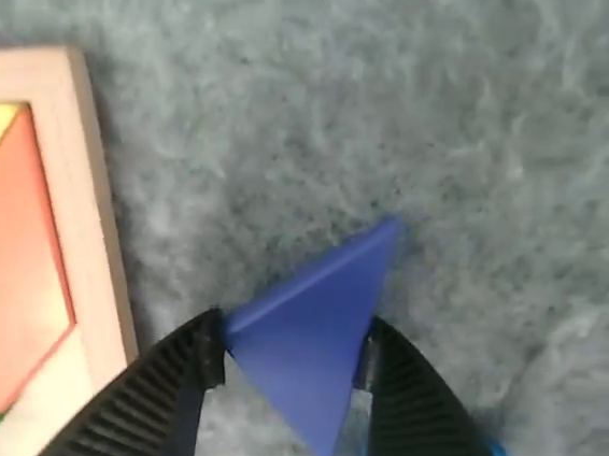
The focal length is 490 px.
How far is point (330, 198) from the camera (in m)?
0.106
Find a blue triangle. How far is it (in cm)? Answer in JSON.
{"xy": [294, 340], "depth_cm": 10.9}
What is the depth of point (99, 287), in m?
0.107
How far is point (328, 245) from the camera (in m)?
0.109
